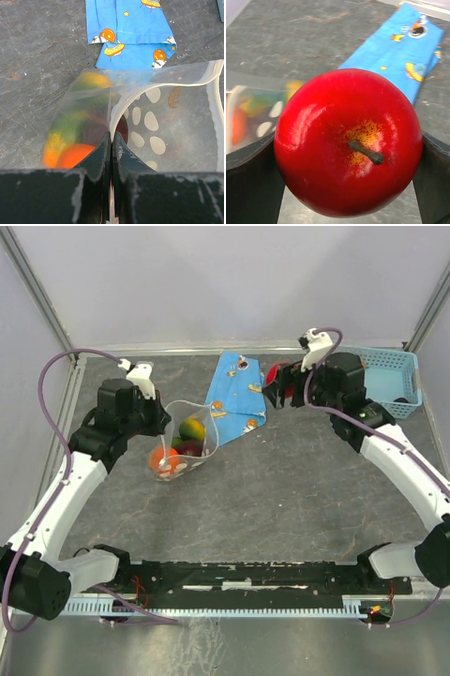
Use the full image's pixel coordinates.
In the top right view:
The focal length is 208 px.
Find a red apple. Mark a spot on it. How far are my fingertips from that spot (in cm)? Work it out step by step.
Where the fingertips would meet: pixel (349, 126), depth ≈ 14.9 cm
Red apple: pixel (348, 140), depth ≈ 9.3 cm
Forward = object depth − fingertip depth = 9.3 − 14.9 = -5.6 cm
Right of the fingertips ≈ 0.0 cm
Down from the fingertips ≈ 0.0 cm
Total distance = √(forward² + right² + down²) = √((-5.6)² + 0.0² + 0.0²) = 5.6 cm
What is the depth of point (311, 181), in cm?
9.1
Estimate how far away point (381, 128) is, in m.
0.094
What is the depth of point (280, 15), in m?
0.613
